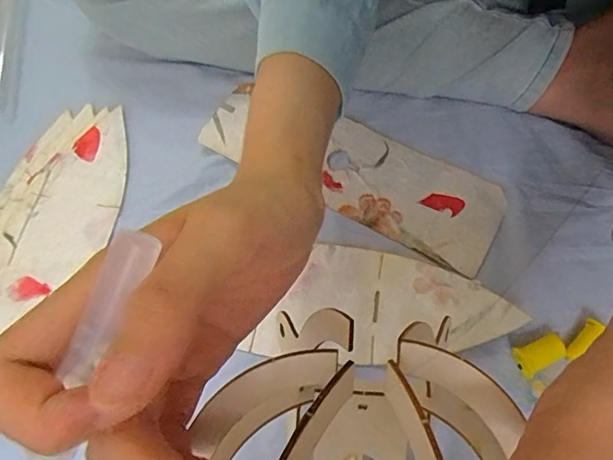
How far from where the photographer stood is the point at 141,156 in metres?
0.436

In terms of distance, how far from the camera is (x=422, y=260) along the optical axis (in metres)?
0.349

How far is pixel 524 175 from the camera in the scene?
1.210 ft

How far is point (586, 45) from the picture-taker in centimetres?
37.1

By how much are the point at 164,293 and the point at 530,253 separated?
28.8cm

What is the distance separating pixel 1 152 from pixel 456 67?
0.418 metres

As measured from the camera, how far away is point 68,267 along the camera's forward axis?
0.406m

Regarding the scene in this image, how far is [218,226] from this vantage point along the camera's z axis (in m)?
0.161

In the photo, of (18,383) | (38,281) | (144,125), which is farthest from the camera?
(144,125)

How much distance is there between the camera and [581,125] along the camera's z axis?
0.383m

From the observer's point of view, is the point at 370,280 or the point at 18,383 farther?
the point at 370,280

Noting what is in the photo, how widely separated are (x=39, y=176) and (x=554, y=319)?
42.8 cm

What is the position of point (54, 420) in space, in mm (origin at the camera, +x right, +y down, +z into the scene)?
(-65, 50, 141)

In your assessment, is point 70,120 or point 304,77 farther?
point 70,120

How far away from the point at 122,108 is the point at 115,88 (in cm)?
2.7

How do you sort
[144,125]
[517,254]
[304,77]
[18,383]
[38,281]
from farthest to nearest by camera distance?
[144,125]
[38,281]
[517,254]
[304,77]
[18,383]

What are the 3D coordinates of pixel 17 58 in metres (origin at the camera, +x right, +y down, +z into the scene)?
(-0.271, -0.165, 0.495)

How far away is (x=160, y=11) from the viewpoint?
0.390 m

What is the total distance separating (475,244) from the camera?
35.0cm

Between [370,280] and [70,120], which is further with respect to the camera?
[70,120]

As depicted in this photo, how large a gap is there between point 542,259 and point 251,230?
0.261 meters

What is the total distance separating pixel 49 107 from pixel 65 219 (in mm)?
151

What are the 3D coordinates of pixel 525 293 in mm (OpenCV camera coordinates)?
(161, 47, 334)
